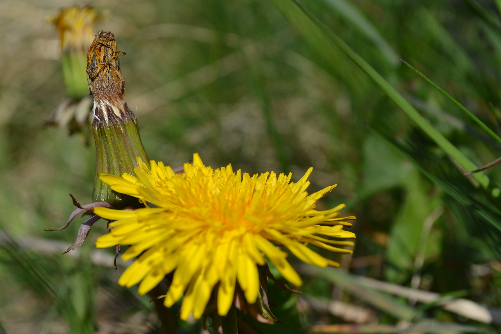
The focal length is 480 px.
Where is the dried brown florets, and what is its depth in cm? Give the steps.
Pixel: (104, 68)
Edge pixels: (101, 30), (108, 100)
Size in pixels = sqrt((108 - 101)**2 + (100 - 30)**2) = 70 px
Real size ~ 1.1 cm
Distance = focal length * real size / size in pixels = 480 * 1.1 / 70 = 7.5 cm
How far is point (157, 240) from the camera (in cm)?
6.1
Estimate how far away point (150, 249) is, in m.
0.06
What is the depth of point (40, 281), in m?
0.09
